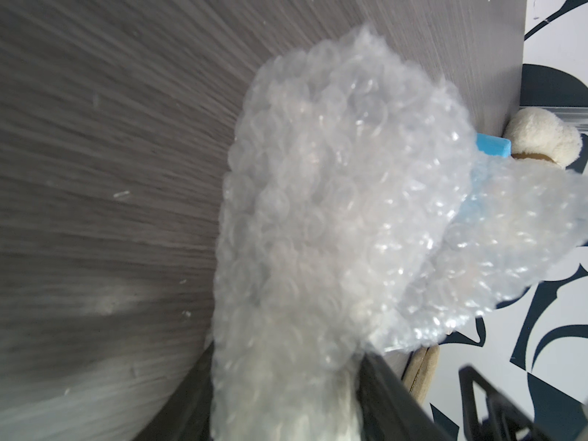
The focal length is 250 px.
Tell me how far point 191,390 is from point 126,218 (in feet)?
0.17

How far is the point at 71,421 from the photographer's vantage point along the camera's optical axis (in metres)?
0.08

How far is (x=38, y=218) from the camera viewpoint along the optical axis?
2.28 inches

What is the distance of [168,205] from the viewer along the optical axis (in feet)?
0.26

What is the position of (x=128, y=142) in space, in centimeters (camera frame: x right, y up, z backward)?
(-4.6, 2.0, -6.6)

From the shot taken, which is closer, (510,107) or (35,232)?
(35,232)

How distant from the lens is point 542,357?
1.563 feet

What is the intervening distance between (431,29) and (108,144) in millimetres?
192

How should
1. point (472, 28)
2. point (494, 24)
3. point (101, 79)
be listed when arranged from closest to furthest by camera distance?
point (101, 79)
point (472, 28)
point (494, 24)

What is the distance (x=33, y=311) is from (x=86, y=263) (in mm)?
16

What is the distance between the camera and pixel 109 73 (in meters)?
0.06

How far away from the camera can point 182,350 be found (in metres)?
0.10

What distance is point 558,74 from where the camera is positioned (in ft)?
1.40

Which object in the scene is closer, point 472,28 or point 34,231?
point 34,231

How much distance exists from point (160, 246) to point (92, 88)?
0.151 feet

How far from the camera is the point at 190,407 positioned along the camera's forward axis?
0.210 ft

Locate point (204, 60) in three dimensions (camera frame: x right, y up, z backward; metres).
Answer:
(-0.027, 0.046, -0.072)
